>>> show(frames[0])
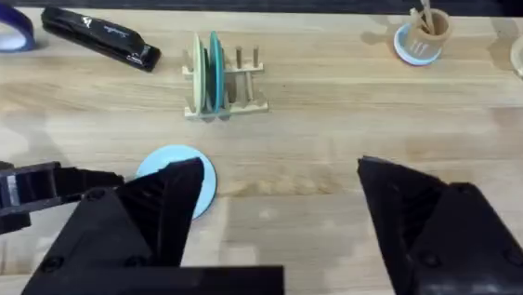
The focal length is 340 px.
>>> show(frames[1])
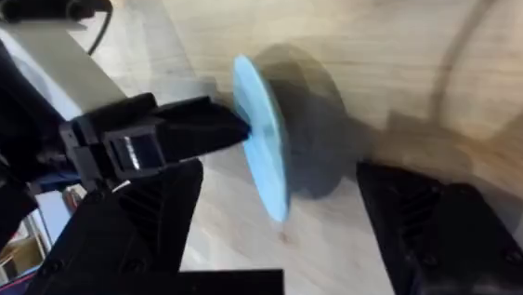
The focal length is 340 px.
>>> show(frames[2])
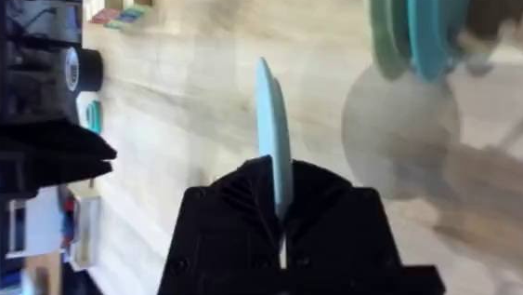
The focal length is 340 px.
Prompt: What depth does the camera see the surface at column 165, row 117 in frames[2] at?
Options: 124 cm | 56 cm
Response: 56 cm

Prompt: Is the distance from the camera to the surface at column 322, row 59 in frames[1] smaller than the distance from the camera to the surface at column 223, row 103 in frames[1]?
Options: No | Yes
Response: Yes

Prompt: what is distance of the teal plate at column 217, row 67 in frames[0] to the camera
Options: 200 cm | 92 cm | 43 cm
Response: 43 cm

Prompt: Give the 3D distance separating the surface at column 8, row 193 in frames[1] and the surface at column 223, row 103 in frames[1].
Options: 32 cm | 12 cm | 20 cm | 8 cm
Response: 20 cm

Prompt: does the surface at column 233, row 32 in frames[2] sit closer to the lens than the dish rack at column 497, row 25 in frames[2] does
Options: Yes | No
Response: No

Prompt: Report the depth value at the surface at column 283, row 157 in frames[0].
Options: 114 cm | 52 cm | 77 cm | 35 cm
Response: 52 cm

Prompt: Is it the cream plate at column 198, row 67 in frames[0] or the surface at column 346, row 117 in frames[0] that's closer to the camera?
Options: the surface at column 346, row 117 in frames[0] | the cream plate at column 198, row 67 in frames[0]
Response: the cream plate at column 198, row 67 in frames[0]

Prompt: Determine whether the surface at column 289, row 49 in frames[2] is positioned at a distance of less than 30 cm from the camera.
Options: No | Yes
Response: No

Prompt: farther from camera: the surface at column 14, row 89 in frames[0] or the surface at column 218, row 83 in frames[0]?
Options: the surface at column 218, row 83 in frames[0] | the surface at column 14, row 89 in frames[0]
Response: the surface at column 14, row 89 in frames[0]

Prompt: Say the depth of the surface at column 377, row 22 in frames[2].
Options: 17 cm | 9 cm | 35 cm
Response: 17 cm

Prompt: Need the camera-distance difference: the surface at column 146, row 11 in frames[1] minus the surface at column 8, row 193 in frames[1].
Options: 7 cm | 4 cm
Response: 7 cm

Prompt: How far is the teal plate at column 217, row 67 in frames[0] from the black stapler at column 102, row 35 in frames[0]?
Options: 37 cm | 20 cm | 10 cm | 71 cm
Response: 20 cm

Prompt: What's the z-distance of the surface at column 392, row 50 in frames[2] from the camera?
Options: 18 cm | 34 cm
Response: 18 cm

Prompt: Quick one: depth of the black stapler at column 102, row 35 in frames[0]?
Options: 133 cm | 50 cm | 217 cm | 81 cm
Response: 50 cm

